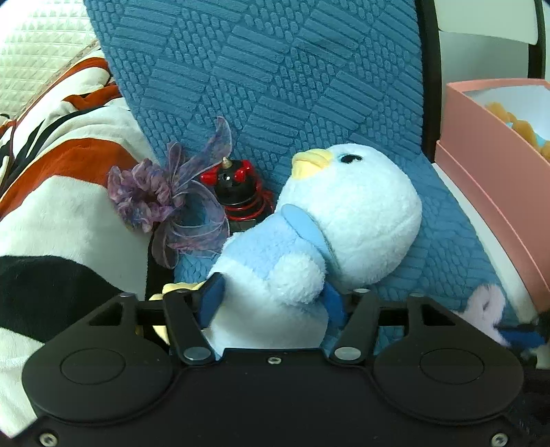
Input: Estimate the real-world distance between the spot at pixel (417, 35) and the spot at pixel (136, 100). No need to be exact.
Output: Best guess: 13 inches.
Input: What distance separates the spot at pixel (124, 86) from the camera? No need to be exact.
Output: Approximately 9 inches.
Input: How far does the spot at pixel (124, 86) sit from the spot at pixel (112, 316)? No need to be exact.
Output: Straight line: 11 inches.
